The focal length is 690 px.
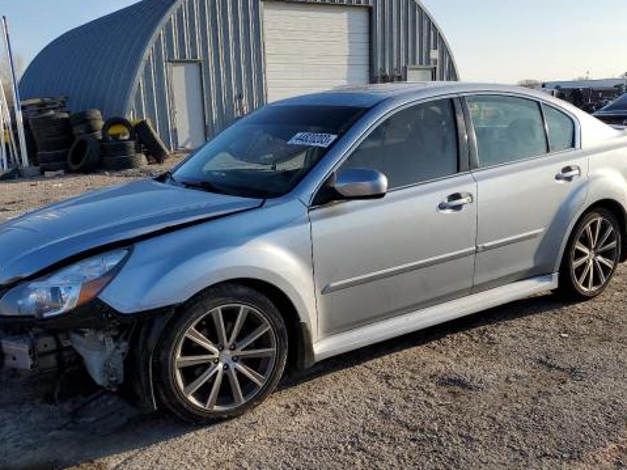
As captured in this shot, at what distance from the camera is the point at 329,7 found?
23111mm

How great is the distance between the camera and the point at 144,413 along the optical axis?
3.48m

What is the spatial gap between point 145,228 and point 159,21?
57.3ft

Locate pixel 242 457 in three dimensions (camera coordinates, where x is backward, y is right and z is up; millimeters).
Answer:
(-3193, -332, -1046)

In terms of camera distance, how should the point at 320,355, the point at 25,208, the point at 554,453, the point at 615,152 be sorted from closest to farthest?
1. the point at 554,453
2. the point at 320,355
3. the point at 615,152
4. the point at 25,208

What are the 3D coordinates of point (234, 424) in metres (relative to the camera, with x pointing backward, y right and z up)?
(-3.51, -0.41, -0.98)

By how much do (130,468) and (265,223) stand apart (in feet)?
4.48

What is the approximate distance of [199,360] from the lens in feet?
11.1

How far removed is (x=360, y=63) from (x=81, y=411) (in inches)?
862

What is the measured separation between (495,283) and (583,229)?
95cm

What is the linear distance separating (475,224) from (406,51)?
2175cm

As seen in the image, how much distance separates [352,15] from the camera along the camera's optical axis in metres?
23.7

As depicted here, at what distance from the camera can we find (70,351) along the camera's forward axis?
3243 millimetres

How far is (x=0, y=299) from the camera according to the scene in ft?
10.8

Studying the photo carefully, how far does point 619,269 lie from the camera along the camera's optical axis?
6.34 meters

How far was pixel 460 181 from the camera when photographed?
4.37 m

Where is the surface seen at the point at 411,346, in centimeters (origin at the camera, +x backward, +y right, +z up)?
(-454, 65, -73)

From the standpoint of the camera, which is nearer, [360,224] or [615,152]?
[360,224]

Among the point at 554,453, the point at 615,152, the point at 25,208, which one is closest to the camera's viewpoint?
the point at 554,453

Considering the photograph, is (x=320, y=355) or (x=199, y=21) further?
(x=199, y=21)

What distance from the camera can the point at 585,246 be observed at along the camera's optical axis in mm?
5200

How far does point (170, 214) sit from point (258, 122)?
1.37 m

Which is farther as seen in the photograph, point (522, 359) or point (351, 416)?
point (522, 359)
